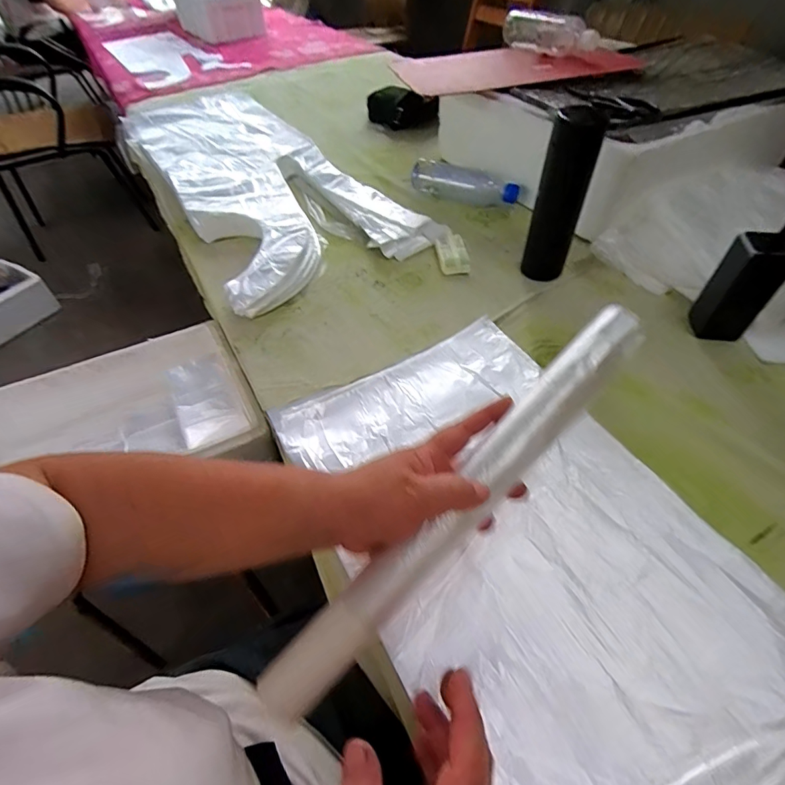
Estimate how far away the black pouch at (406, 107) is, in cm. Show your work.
Endpoints: (367, 97), (437, 117)
Real size ≈ 18.8 cm
Size in pixels = √((437 - 367)² + (117 - 97)²) = 73 px
Focal length ≈ 440 px
Distance = focal length · real size / size in pixels = 440 · 18.8 / 73 = 113.3 cm
